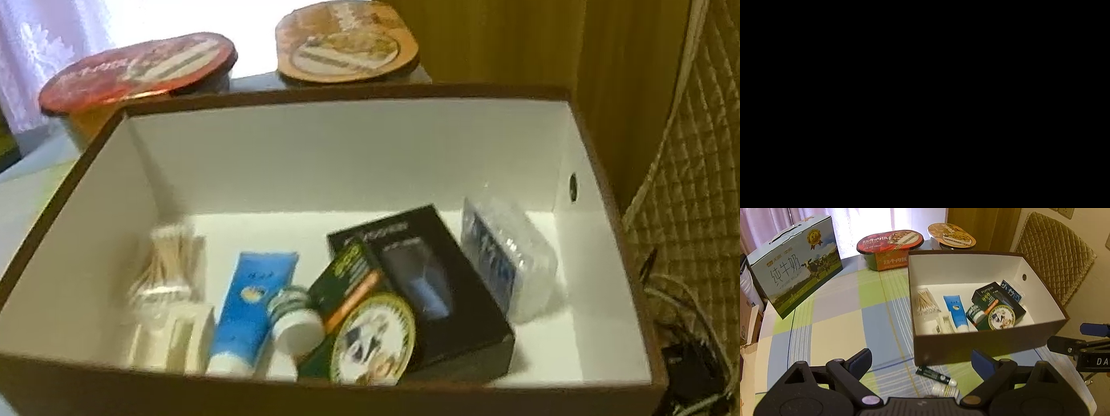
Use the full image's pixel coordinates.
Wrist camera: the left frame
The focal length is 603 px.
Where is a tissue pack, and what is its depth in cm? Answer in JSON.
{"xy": [507, 245], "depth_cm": 36.8}
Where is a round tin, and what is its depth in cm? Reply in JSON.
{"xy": [370, 338], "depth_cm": 34.2}
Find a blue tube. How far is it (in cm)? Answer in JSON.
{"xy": [250, 309], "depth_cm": 40.7}
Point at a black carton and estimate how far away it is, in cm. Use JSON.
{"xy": [434, 285], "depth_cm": 36.3}
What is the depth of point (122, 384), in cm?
26.1
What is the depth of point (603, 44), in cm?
74.3
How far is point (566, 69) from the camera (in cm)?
76.4
